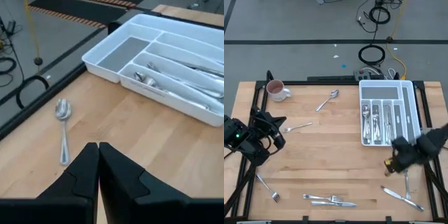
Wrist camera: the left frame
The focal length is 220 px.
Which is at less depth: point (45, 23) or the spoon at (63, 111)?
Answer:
spoon at (63, 111)
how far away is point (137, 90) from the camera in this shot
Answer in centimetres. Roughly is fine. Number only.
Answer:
57
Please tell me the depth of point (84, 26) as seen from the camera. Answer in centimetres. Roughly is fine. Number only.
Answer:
263
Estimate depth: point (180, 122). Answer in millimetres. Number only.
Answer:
516
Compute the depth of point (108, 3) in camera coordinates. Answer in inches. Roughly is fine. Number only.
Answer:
117
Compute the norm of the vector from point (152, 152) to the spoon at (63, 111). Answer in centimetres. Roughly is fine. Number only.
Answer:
22
